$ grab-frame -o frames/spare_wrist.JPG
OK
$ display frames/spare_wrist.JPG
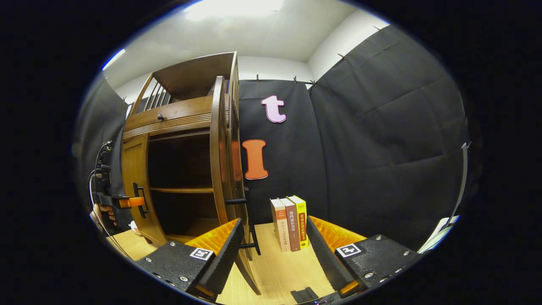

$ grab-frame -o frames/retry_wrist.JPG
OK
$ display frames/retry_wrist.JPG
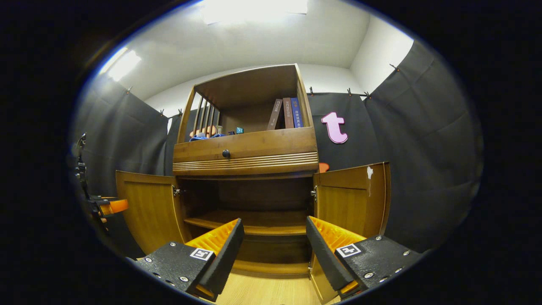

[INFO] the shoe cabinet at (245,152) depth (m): 0.428
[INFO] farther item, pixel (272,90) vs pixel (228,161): pixel (272,90)
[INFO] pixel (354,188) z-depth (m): 0.173
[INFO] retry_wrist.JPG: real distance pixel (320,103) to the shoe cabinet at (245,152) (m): 0.972
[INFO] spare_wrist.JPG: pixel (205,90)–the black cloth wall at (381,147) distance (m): 1.302
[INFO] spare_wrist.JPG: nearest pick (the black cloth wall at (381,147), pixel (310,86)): black cloth wall at (381,147)
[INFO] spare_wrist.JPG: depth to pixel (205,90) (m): 0.857
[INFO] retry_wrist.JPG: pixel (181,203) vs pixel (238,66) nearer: pixel (181,203)
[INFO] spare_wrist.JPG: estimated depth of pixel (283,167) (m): 1.032
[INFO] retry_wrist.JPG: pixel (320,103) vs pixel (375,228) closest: pixel (375,228)
